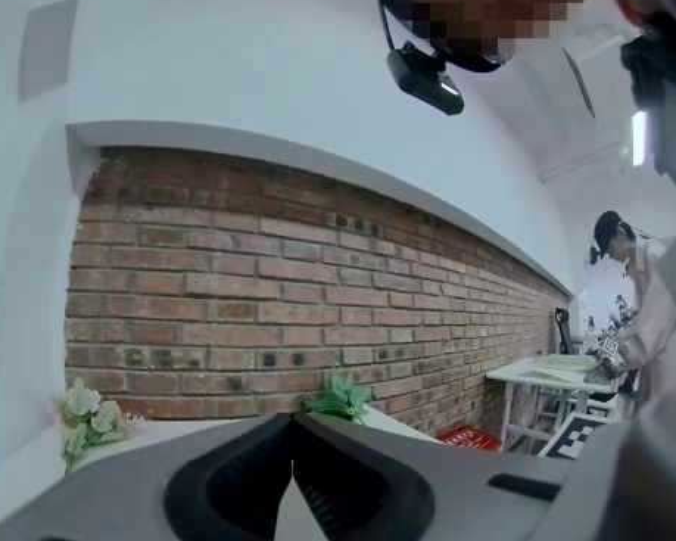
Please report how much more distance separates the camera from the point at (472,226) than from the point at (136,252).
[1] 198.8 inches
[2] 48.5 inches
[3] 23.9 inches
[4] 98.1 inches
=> [3] 23.9 inches
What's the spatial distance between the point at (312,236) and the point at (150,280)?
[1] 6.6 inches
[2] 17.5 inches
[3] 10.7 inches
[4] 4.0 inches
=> [2] 17.5 inches
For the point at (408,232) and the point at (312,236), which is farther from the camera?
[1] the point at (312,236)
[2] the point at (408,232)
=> [2] the point at (408,232)
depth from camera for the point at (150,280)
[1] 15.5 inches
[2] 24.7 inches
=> [1] 15.5 inches
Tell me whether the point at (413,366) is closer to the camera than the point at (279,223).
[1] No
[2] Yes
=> [1] No
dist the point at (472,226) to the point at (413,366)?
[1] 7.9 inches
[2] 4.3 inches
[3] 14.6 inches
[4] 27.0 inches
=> [4] 27.0 inches
